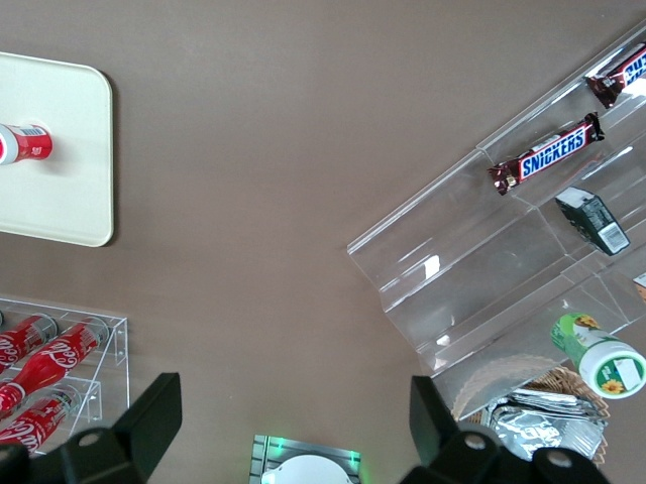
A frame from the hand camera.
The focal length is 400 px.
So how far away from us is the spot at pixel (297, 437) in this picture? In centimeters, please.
about 71.9 cm
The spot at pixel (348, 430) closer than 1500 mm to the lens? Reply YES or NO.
YES
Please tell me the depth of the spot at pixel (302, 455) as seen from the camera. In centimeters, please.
about 72.1 cm
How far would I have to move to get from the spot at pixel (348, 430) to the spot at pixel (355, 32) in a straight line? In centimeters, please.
about 63.0 cm
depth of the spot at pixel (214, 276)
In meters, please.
about 0.635 m
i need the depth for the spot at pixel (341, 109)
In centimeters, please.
about 54.4 cm
